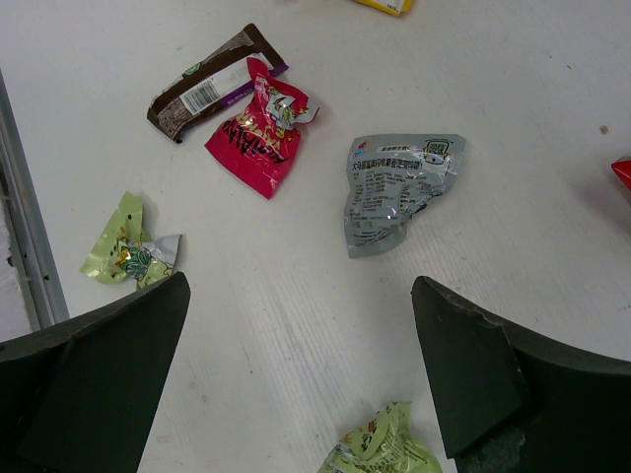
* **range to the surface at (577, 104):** 28.8 cm
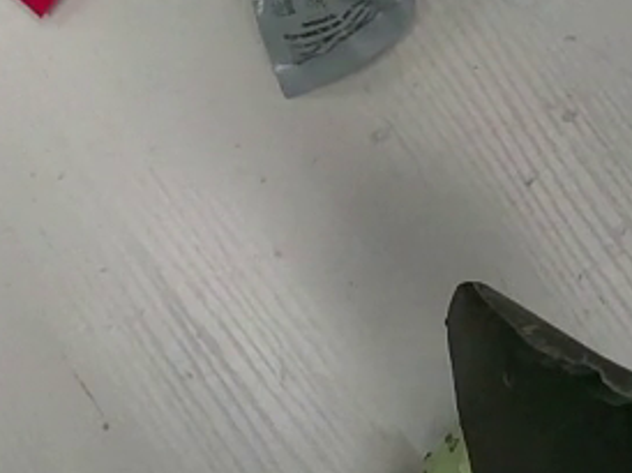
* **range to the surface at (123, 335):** 30.0 cm
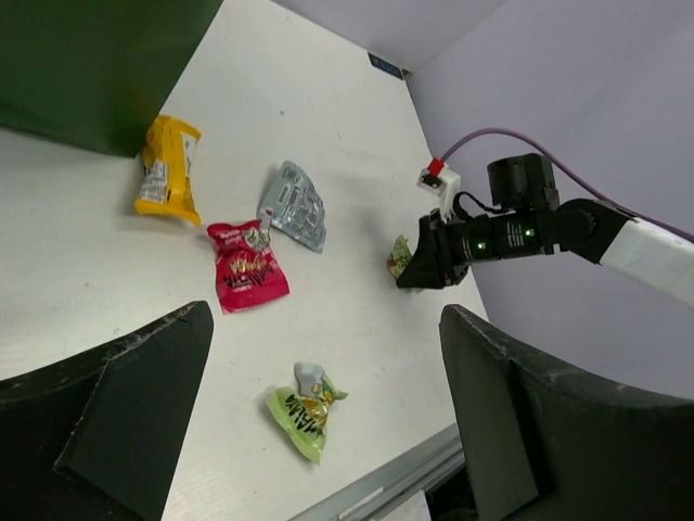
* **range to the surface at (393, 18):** 78.6 cm
